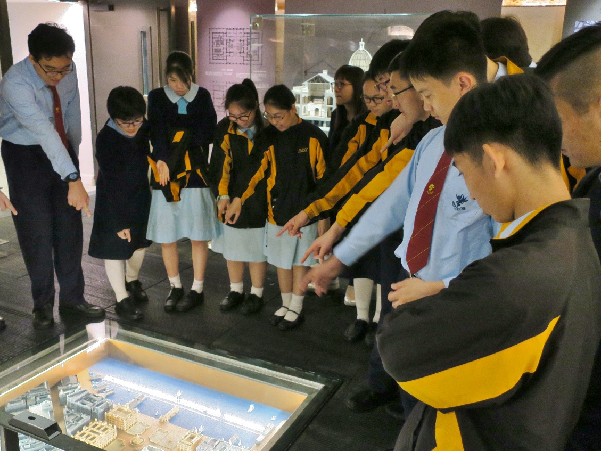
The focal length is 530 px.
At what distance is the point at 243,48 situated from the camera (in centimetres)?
563

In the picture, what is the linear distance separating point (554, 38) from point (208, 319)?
383cm

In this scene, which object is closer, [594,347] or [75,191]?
[594,347]

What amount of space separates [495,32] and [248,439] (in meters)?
1.88

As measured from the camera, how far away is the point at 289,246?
10.6 ft

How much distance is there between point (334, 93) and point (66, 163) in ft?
6.34

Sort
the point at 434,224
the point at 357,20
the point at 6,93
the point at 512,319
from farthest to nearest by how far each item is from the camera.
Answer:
the point at 357,20 → the point at 6,93 → the point at 434,224 → the point at 512,319

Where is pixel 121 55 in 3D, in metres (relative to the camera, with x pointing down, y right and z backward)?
(-1.95, -2.05, -6.12)

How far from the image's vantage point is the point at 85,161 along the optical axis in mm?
6967

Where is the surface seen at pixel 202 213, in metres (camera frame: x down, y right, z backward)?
(-0.07, -0.62, -3.39)

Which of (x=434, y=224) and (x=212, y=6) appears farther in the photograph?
(x=212, y=6)

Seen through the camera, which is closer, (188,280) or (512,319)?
(512,319)

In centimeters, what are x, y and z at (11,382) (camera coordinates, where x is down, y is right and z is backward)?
(68, -126, -232)

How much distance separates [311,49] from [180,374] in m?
2.54

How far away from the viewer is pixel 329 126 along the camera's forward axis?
13.1 feet

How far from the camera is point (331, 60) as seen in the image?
3.92 metres

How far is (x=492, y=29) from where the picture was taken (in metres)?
2.14

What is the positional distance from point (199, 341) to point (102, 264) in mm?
1589

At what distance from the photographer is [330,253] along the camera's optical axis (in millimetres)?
1874

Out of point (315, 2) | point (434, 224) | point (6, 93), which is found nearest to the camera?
point (434, 224)

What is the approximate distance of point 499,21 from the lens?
2.14 meters

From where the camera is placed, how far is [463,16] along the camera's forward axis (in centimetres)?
158

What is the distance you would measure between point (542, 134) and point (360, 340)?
2389 millimetres
